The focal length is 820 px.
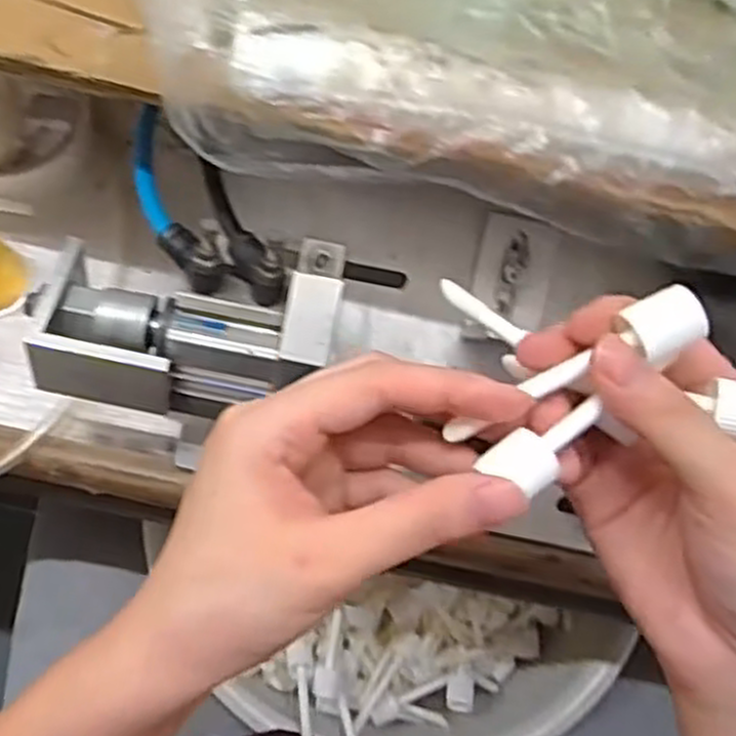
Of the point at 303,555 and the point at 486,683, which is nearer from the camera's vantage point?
the point at 303,555

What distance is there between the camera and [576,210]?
1.032 ft

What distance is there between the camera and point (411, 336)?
40.3 cm

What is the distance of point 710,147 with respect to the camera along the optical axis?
0.307m

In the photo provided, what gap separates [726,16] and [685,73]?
3.7 cm

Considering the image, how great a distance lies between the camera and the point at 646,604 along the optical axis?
276 millimetres

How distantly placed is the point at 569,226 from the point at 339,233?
0.373 feet

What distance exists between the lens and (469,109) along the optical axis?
0.295 metres

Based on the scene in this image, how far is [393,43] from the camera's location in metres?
0.306

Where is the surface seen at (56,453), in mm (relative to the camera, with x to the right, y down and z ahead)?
(-157, 43, 395)

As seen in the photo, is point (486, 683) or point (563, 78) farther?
point (486, 683)

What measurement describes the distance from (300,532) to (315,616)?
0.086 ft

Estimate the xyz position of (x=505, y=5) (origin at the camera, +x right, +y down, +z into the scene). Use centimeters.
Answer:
(5.2, -14.2, 32.9)

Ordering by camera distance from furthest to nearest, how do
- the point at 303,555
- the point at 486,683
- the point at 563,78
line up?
the point at 486,683
the point at 563,78
the point at 303,555

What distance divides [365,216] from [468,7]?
0.340 ft

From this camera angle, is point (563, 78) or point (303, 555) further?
point (563, 78)

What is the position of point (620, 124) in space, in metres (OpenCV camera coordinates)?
(0.089, -0.088, 0.307)

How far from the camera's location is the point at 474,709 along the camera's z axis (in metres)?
0.616

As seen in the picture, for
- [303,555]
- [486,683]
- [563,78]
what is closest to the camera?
[303,555]

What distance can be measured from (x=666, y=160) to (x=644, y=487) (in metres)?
0.115

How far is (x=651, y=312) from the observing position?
25.6 centimetres

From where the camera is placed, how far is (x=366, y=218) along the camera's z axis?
393 millimetres

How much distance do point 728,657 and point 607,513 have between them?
56 mm
